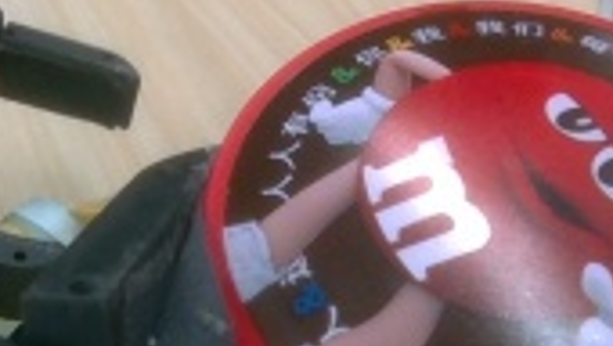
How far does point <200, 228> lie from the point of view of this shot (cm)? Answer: 8.2 cm
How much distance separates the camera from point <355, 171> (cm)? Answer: 8.3 cm
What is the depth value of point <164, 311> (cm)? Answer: 7.8 cm
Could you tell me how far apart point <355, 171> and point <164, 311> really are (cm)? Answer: 2.3 cm
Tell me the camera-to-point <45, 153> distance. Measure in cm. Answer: 33.8 cm
